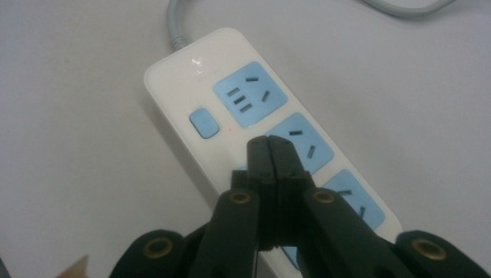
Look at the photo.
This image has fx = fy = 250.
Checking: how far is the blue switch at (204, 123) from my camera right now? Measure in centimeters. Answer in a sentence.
The camera is 14.1 cm from the blue switch at (204, 123).
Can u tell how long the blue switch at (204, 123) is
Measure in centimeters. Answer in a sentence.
It comes to about 1.8 cm.
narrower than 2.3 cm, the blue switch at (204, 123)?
yes
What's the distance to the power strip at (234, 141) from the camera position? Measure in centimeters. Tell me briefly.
Maybe 14.0 cm.
